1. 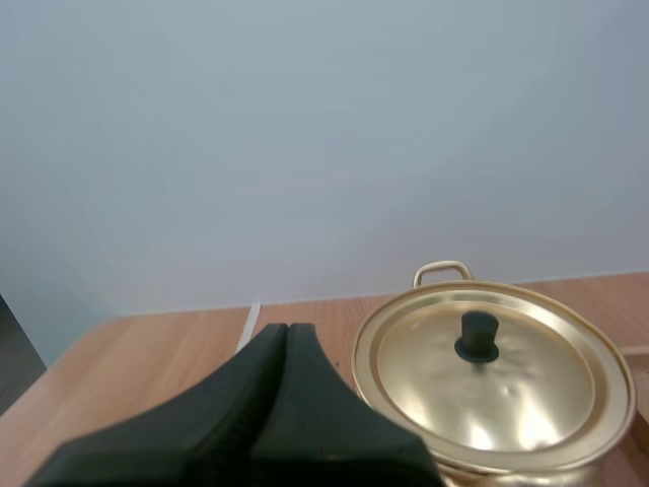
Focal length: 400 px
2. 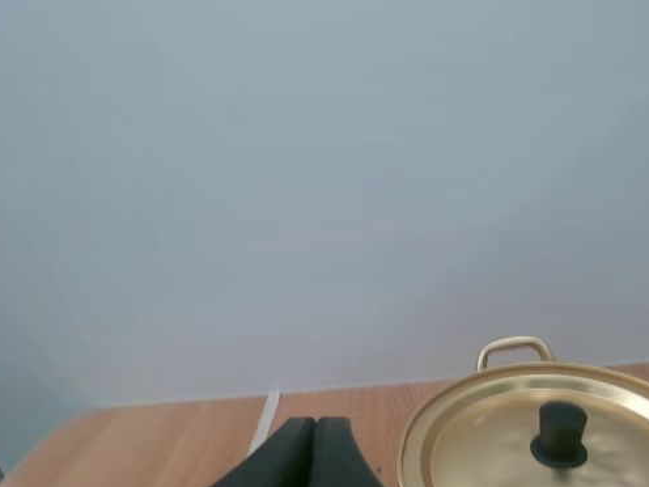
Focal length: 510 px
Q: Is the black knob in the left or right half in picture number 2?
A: right
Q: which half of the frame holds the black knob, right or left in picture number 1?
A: right
